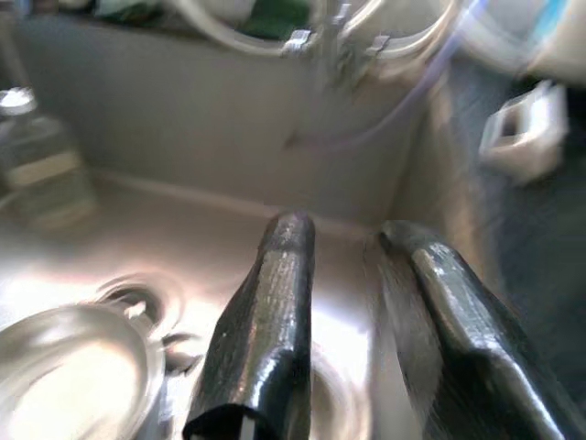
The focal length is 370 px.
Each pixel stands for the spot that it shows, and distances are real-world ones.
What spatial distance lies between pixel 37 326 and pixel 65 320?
0.079ft

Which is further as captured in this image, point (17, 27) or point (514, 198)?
point (17, 27)

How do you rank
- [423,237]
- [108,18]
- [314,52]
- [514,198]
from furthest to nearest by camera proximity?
[108,18], [314,52], [514,198], [423,237]

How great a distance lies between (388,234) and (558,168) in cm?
20.1

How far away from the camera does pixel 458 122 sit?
268 mm

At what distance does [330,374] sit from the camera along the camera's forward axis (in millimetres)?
335

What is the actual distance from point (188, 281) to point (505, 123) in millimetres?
363

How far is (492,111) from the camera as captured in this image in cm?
28.3

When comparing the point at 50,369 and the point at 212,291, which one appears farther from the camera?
the point at 212,291

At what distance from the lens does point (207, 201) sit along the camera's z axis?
545 millimetres

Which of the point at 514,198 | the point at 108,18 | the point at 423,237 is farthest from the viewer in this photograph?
the point at 108,18

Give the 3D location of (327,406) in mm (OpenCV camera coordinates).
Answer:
(25, 157, 312)

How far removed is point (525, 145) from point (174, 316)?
363 millimetres

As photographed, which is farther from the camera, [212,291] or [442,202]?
[212,291]

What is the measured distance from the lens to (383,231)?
9.1 cm

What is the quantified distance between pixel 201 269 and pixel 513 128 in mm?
361

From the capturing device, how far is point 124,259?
1.509 feet

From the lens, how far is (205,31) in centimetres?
39.7

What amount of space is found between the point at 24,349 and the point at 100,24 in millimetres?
358

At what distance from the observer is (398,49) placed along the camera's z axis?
0.276 meters

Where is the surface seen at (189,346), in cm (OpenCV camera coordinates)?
(-11.1, 12.9, 37.7)

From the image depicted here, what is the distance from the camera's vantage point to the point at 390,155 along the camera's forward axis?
1.374 feet

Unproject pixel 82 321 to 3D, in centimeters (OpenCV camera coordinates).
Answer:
(-21.6, 10.1, 36.6)
